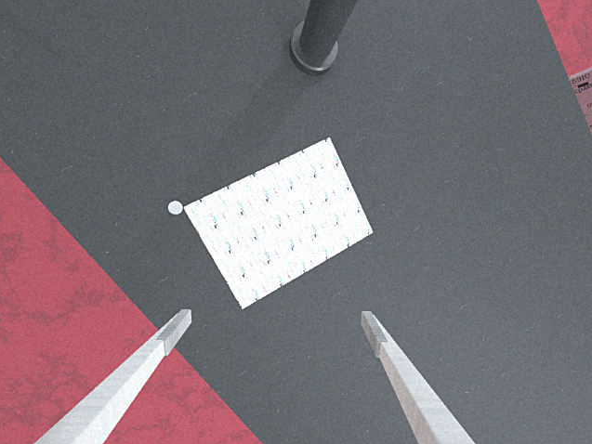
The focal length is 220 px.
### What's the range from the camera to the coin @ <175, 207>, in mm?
371 mm.

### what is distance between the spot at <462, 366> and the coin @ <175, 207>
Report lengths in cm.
71.6 cm.

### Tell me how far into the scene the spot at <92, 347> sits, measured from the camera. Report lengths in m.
0.877 m.

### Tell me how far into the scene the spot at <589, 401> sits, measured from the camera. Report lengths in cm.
62.6 cm.

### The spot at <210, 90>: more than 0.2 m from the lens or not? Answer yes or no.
Yes.

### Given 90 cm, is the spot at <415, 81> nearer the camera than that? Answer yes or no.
Yes.

